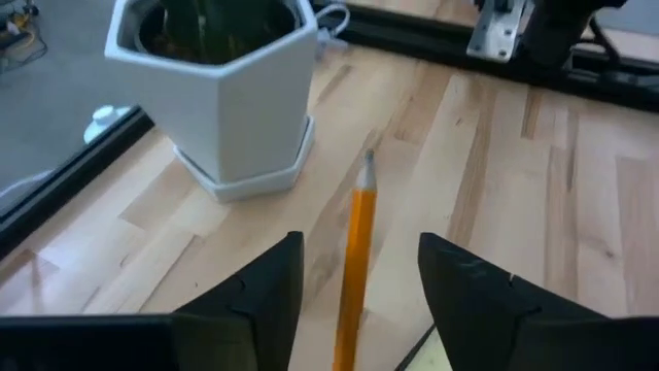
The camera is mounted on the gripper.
I'm trying to tell which is farther from the camera, the spot at pixel (391, 294) or the spot at pixel (40, 149).
(A) the spot at pixel (391, 294)
(B) the spot at pixel (40, 149)
B

I'm trying to tell which is farther from the camera, the spot at pixel (177, 269) or the spot at pixel (0, 172).
(A) the spot at pixel (0, 172)
(B) the spot at pixel (177, 269)
A

Give me the range from the camera to the spot at pixel (21, 309).
(A) 20.2 inches
(B) 2.0 inches
(C) 4.4 inches
(D) 9.4 inches
D

Estimate the distance that separates the spot at pixel (40, 149) and the spot at pixel (0, 172).
(A) 3.5 inches
(B) 6.8 inches
(C) 1.8 inches
B

How far away from the viewer does the spot at pixel (459, 203) sit?
(A) 7.8 inches
(B) 11.4 inches
B

Depth to the spot at pixel (207, 177), please.
(A) 11.1 inches
(B) 6.3 inches
A

How long would a straight line from the spot at pixel (21, 309) to the spot at pixel (207, 177) be?
(A) 12.7 inches
(B) 8.9 inches
(C) 6.2 inches
(D) 18.2 inches
C

